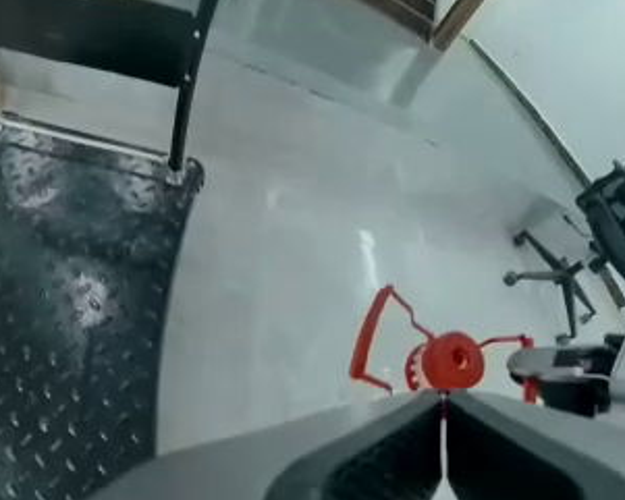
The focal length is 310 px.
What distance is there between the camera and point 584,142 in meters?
1.914

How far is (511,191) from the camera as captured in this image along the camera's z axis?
1279 mm

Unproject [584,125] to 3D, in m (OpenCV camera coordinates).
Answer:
(2.292, -1.148, 1.917)

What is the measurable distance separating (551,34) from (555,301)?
320.1 cm

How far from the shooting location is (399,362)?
86.2 cm

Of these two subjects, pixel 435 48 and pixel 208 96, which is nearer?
pixel 208 96

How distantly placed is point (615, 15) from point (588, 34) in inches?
13.38

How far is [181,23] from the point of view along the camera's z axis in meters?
0.492

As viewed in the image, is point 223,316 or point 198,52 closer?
point 198,52

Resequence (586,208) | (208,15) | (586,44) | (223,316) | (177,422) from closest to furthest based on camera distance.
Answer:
1. (208,15)
2. (177,422)
3. (223,316)
4. (586,208)
5. (586,44)

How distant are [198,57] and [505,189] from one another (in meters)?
1.334

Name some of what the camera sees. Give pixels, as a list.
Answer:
- red cap (453, 364)

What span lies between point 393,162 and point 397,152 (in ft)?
0.173

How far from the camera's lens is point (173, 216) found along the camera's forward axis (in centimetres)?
71.6

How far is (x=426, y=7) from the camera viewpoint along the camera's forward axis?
2308 mm

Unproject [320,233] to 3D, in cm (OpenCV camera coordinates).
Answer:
(2.5, -5.4, 105.4)

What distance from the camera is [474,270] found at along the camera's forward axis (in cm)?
119.7

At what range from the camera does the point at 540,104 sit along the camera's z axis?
2.434 metres
